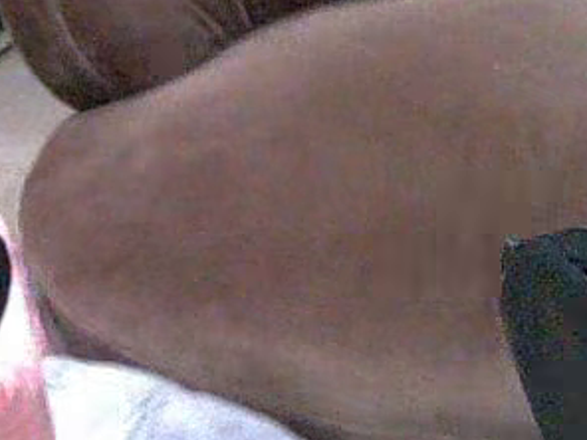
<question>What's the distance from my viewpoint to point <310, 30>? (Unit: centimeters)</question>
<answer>81.8 centimeters from the camera.</answer>
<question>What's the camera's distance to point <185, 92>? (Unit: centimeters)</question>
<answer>The camera is 76.1 centimeters from point <185, 92>.</answer>
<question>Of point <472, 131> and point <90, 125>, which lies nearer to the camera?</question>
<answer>Should be point <472, 131>.</answer>
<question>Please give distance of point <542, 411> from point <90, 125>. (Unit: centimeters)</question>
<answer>Around 72.5 centimeters.</answer>
